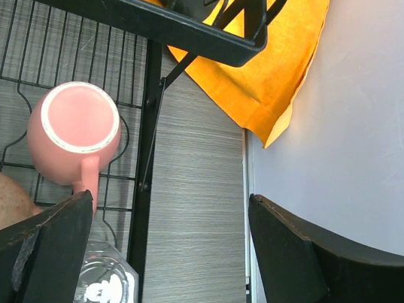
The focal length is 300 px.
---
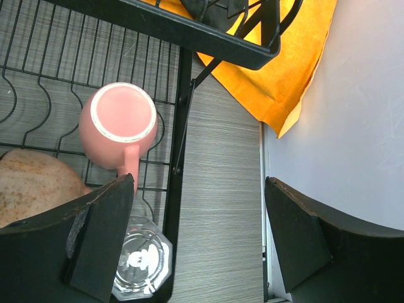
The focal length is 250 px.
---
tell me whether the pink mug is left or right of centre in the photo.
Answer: left
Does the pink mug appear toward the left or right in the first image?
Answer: left
